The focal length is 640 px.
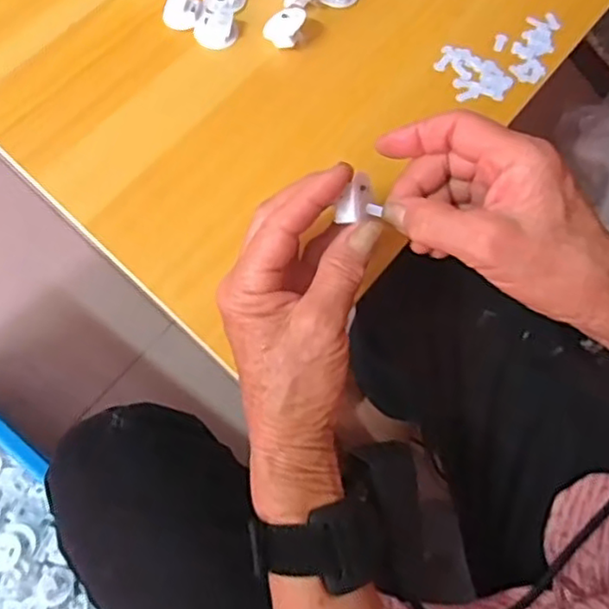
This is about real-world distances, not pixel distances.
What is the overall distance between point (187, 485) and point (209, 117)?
0.257 m

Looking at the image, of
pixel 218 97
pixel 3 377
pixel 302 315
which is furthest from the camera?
pixel 3 377

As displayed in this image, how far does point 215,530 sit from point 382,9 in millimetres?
392

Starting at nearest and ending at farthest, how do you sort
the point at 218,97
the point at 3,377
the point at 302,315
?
the point at 302,315, the point at 218,97, the point at 3,377

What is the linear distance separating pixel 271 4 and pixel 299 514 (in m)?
0.354

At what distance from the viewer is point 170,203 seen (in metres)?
0.407

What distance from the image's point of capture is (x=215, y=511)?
469mm

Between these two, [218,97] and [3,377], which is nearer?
[218,97]

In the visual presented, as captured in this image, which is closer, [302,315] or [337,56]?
[302,315]

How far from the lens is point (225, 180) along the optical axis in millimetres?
418

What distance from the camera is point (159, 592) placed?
0.436 m

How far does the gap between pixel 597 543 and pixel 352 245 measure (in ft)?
0.868

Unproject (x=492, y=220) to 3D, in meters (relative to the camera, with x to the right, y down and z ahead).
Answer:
(0.086, -0.044, 0.313)

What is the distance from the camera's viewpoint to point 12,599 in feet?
2.202

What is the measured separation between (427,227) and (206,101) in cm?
19.7

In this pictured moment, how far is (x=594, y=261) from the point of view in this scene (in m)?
0.311

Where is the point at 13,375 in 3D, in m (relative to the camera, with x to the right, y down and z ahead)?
(-0.418, 0.093, 0.900)

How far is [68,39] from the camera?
44.2 cm

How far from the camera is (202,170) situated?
418mm

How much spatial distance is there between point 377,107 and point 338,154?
0.047 metres

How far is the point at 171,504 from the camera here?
1.514 feet

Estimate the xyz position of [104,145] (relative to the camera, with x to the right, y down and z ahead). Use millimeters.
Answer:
(-139, -111, 412)
